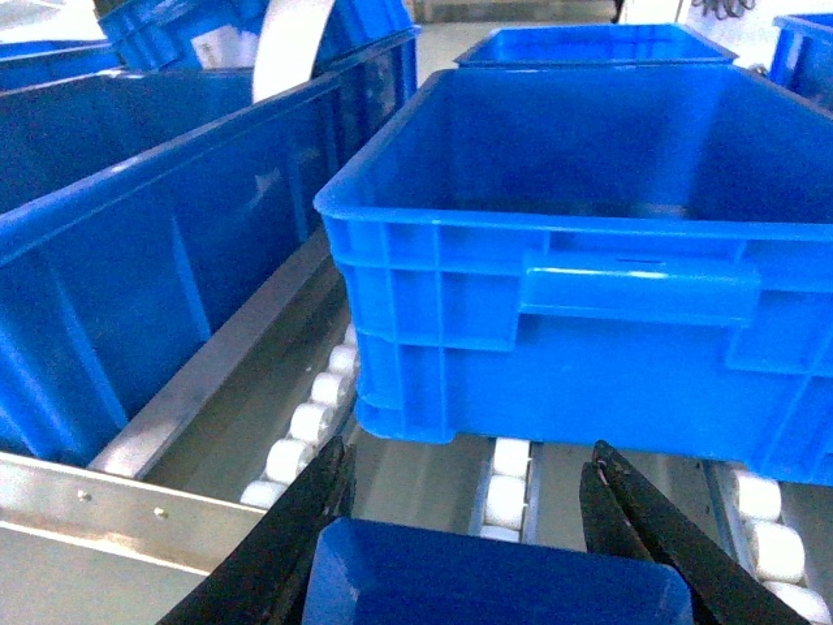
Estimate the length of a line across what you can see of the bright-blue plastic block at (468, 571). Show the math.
Physical size ≈ 4.7 cm
Edge pixels: (313, 571), (673, 571)
Size in pixels = 673 − 313 = 360 px
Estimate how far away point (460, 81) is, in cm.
60.0
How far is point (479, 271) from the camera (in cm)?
25.4
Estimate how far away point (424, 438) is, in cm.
33.5
